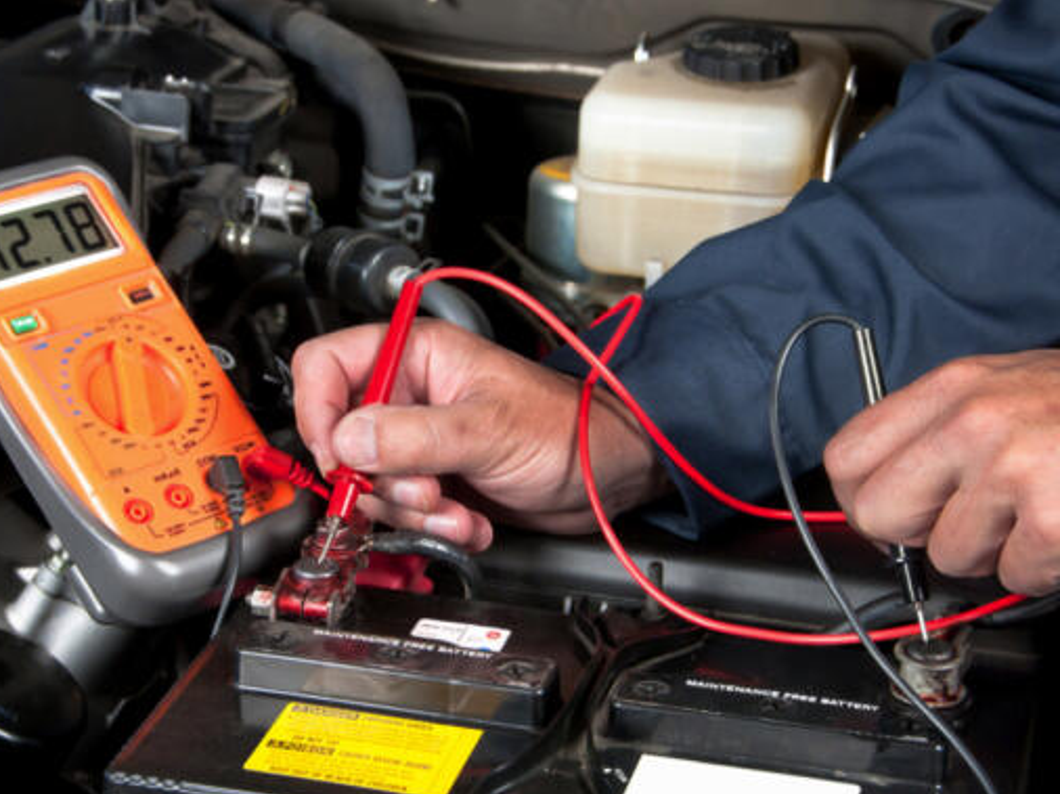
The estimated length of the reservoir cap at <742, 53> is six centimetres.
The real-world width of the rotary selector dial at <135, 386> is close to four centimetres.
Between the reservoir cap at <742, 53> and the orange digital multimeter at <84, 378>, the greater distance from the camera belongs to the reservoir cap.
